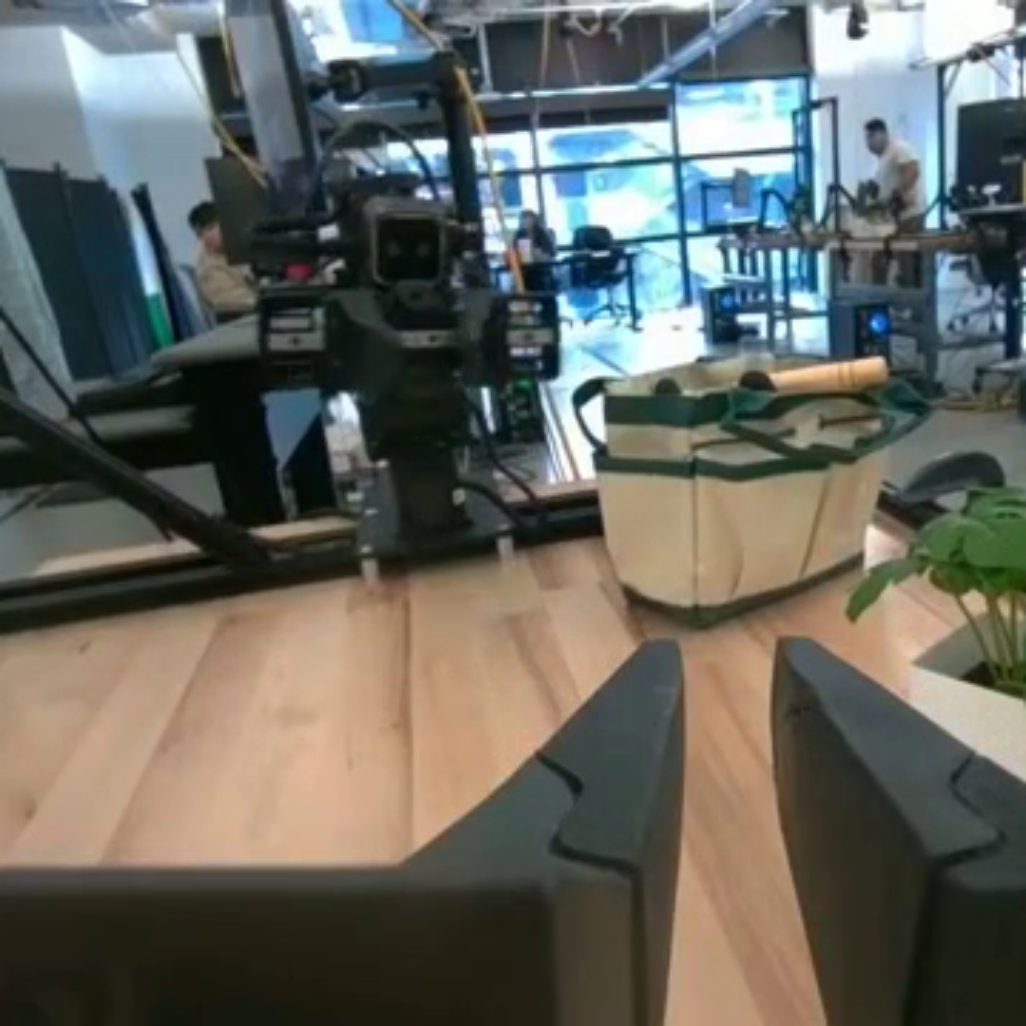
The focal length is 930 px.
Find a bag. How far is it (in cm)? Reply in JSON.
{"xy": [739, 471], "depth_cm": 54.0}
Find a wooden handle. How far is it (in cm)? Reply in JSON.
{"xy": [853, 374], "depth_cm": 58.1}
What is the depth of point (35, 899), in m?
0.034
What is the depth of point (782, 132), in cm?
530.2
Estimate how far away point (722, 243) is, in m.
5.363
